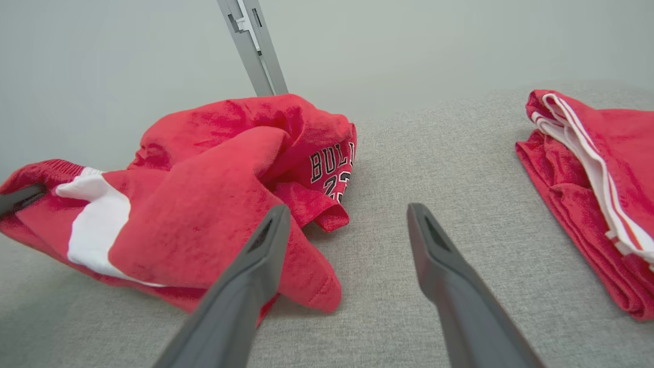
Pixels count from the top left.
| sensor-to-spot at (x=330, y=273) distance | 18.2 centimeters |
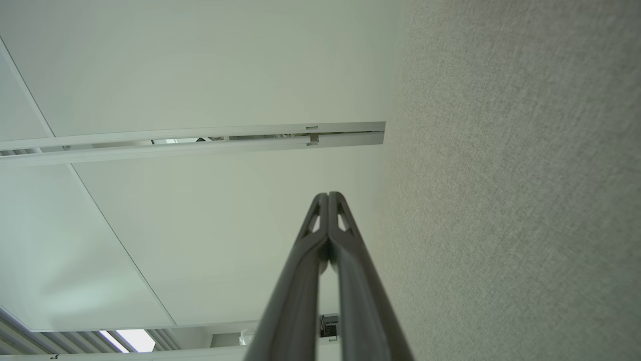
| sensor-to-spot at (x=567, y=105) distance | 11.8 centimeters |
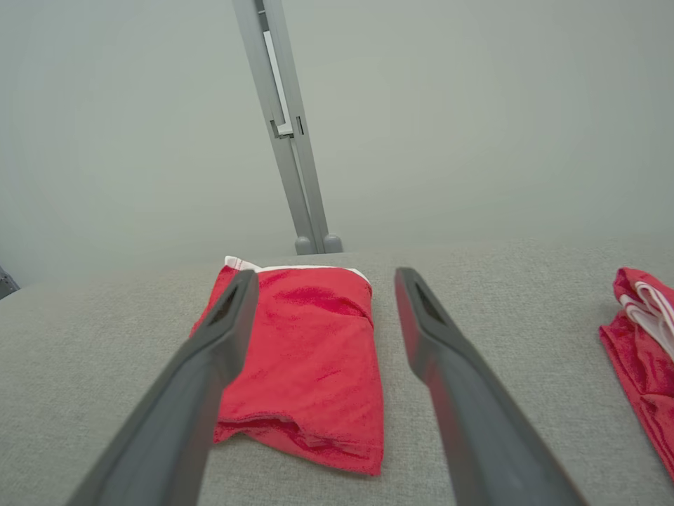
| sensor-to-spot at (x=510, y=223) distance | 72.5 centimeters |
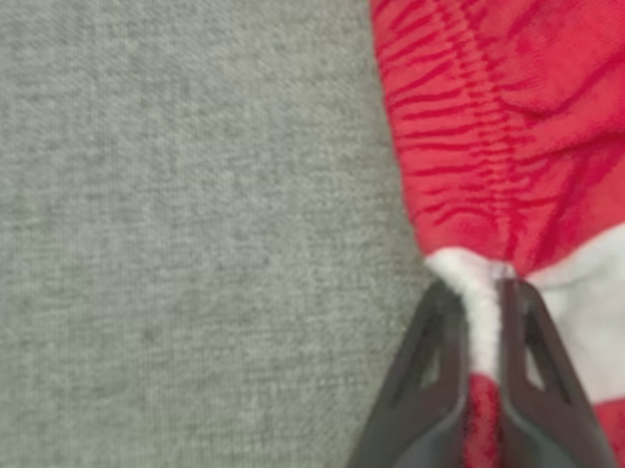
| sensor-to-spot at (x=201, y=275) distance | 10.0 centimeters |
